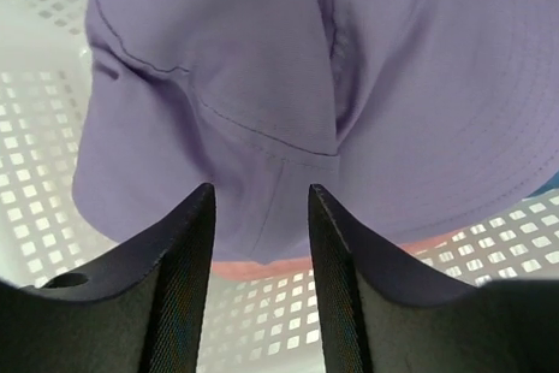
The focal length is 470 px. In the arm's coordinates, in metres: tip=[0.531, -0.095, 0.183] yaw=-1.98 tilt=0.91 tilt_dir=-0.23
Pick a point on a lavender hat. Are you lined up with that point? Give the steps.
Lavender hat: at (313, 15)
Where the gripper would land if lowered straight down: (284, 182)
Offset right in the picture: about 0.012 m
Offset up in the picture: about 0.062 m
Picture right, in the arm's axes = (cos(yaw), sin(yaw)) = (cos(-1.98), sin(-1.98)) = (-0.398, -0.917)
Picture up, in the arm's axes = (-sin(yaw), cos(yaw)) = (0.917, -0.398)
Move = offset right * picture right + offset up * picture up = 0.012 * (-0.398, -0.917) + 0.062 * (0.917, -0.398) = (0.052, -0.036) m
Target = tip + move = (0.531, -0.095) + (0.052, -0.036) = (0.583, -0.131) m
Length of the move = sqrt(0.052^2 + (-0.036)^2) = 0.063 m
Lined up (within 0.02 m)? 0.063 >= 0.02, so no
